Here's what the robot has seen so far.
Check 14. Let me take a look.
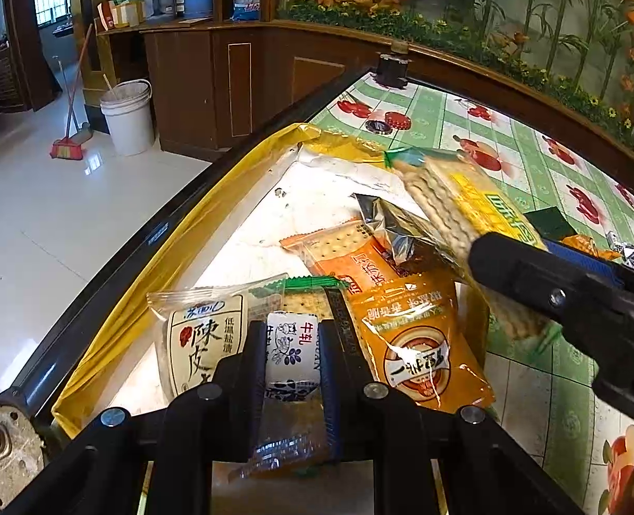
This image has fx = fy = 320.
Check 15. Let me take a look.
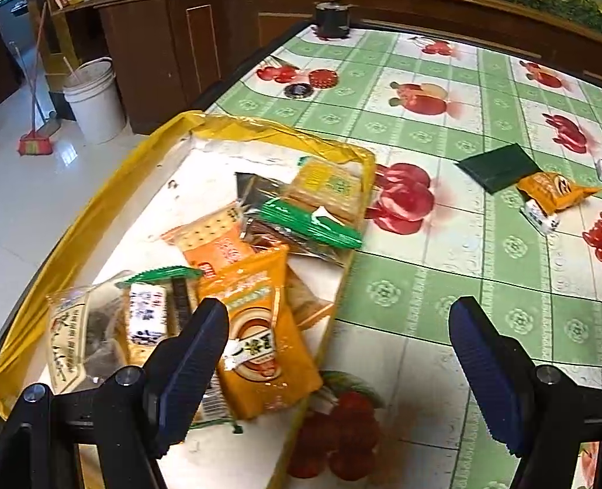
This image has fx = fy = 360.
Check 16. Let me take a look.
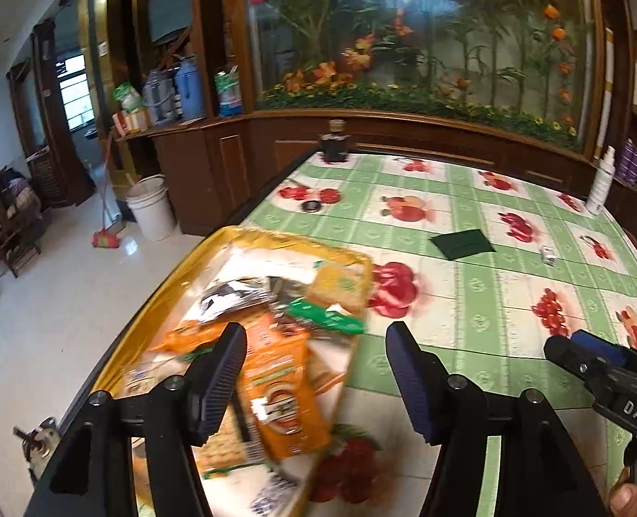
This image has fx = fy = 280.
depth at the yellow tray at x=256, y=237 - 325 mm
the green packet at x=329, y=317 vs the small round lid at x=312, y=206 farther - the small round lid
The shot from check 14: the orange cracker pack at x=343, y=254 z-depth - 215 mm
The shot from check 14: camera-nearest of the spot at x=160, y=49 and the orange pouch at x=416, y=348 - the orange pouch at x=416, y=348
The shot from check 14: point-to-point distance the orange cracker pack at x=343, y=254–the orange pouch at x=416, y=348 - 82 mm
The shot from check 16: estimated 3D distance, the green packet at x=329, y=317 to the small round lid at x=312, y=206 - 269 mm
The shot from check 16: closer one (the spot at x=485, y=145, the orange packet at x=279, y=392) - the orange packet at x=279, y=392
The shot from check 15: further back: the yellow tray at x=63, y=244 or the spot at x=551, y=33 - the spot at x=551, y=33
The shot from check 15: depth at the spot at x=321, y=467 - 172 mm
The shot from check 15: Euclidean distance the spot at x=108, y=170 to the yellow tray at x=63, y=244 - 1558 mm
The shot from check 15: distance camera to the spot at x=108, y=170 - 1532 mm
